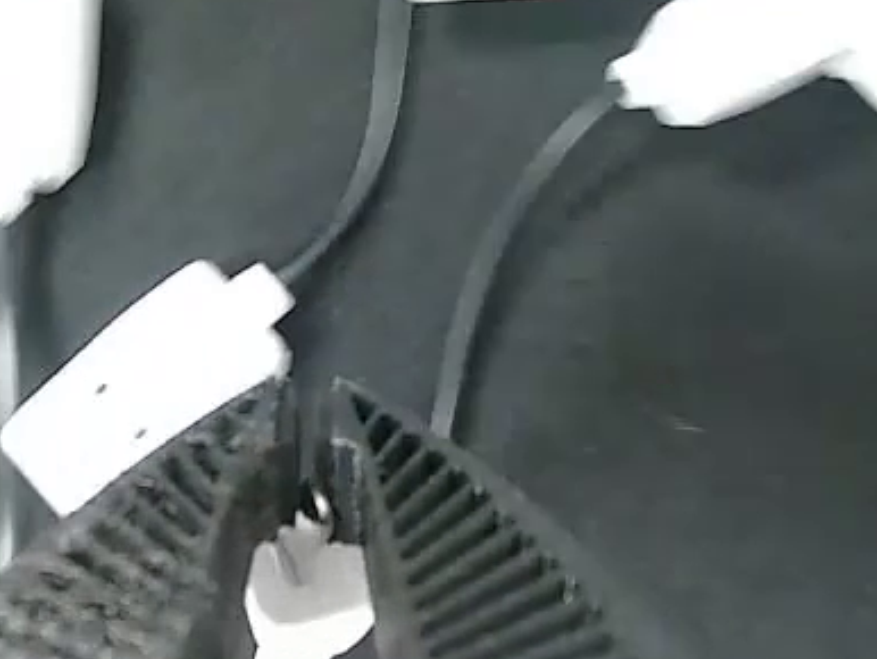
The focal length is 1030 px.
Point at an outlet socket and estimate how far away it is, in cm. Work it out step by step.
Pixel: (146, 387)
Opposite edges: (14, 464), (283, 287)
Size in pixels = sqrt((283 - 14)**2 + (464 - 287)**2) = 322 px
Real size ~ 6.2 cm
Distance from the camera = focal length * real size / size in pixels = 1030 * 6.2 / 322 = 19.8 cm
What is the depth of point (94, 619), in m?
0.090
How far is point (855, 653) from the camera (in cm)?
19.6
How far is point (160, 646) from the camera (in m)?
0.087
